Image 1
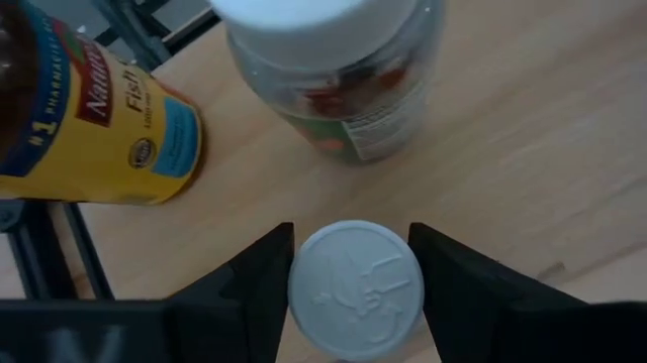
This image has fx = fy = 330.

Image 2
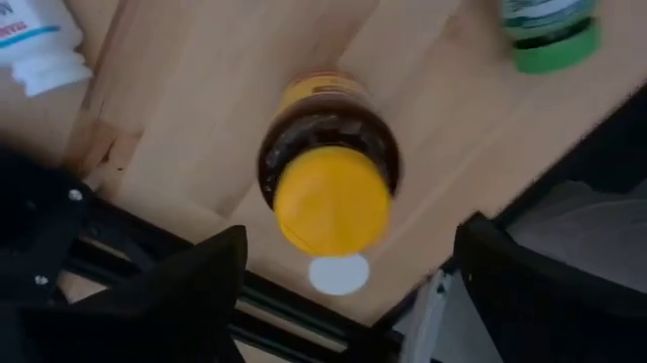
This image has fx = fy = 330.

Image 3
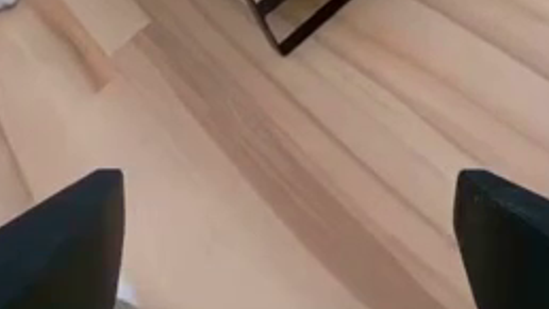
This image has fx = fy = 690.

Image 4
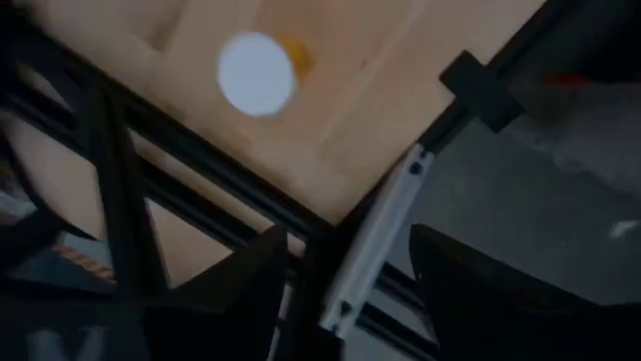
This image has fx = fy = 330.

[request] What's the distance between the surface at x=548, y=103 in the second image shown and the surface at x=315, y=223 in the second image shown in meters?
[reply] Somewhere around 0.224m.
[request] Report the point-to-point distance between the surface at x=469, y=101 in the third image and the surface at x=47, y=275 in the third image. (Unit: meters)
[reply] Around 0.311m.
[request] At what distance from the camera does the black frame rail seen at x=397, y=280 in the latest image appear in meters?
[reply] The black frame rail seen at x=397, y=280 in the latest image sits about 0.302m away.
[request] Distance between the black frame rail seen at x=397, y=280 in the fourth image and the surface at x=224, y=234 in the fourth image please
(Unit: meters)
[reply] It's about 0.166m.
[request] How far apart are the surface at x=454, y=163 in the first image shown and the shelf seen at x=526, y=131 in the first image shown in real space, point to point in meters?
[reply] ~0.036m
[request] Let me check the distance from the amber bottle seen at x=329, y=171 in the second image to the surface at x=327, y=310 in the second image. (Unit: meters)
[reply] About 0.263m apart.
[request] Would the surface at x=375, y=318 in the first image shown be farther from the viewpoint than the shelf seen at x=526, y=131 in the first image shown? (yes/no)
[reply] no
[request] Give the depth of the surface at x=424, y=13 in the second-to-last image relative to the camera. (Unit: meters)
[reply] Its depth is about 0.400m.
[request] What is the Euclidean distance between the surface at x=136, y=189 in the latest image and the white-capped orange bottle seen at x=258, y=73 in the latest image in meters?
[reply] Estimated: 0.107m.
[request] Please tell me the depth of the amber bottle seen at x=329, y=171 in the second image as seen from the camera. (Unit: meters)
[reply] Close to 0.124m.
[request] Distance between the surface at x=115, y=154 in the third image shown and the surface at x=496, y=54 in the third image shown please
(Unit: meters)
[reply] roughly 0.235m
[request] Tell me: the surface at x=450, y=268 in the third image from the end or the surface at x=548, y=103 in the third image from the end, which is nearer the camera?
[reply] The surface at x=548, y=103 in the third image from the end is closest.
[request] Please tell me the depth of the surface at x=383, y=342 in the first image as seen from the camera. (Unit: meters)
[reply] The depth is 0.086m.
